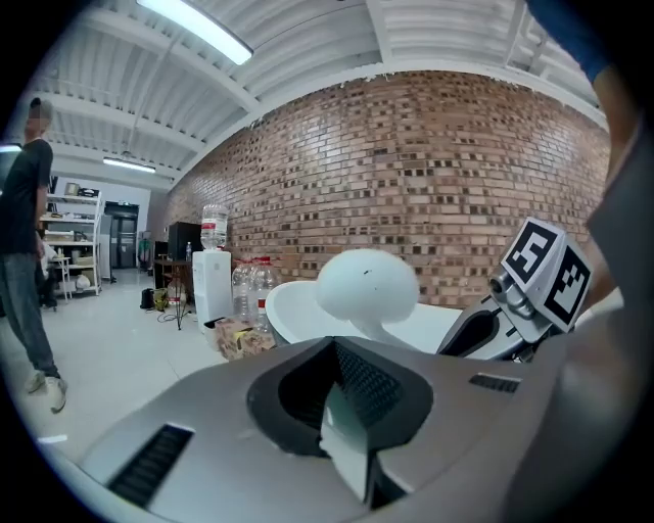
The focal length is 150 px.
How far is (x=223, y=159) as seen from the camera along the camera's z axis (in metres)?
1.609

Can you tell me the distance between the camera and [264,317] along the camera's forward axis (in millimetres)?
934

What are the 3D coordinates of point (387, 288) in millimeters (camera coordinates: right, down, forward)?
(51, 27, 129)

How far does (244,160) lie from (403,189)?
1.637m

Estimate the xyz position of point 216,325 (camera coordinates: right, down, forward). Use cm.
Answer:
(-85.7, 51.5, 95.4)

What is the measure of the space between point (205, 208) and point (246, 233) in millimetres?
476

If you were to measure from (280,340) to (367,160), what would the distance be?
3.647 feet

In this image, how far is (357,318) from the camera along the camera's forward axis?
0.459 feet

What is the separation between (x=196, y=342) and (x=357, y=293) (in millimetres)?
1716

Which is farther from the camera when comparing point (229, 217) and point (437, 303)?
point (229, 217)

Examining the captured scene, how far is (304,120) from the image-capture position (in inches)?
43.94

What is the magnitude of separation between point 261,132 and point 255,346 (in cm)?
200.3

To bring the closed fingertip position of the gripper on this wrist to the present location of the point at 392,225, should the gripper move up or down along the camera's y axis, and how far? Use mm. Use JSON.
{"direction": "up", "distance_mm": 250}

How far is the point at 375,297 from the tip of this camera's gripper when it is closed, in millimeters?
41

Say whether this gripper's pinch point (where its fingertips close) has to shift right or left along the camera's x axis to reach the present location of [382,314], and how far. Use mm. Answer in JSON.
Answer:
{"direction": "right", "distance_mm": 43}

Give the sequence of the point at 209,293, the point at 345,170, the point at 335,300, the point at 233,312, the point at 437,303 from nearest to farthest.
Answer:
1. the point at 335,300
2. the point at 437,303
3. the point at 345,170
4. the point at 209,293
5. the point at 233,312

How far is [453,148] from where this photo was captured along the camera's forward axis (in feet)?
2.308

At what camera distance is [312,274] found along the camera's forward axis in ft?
3.649

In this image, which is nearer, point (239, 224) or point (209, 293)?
point (209, 293)

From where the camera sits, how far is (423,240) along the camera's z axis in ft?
2.697

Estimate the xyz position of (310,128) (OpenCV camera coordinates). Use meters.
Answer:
(-0.168, -1.118, 1.095)

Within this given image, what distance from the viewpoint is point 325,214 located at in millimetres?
1060

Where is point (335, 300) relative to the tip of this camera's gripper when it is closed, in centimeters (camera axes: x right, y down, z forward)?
(-0.3, -1.4, 2.5)

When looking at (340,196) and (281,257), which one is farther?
(281,257)

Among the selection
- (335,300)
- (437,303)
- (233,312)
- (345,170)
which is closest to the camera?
(335,300)

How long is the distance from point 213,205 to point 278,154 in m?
0.785

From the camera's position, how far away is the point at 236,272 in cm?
112.5
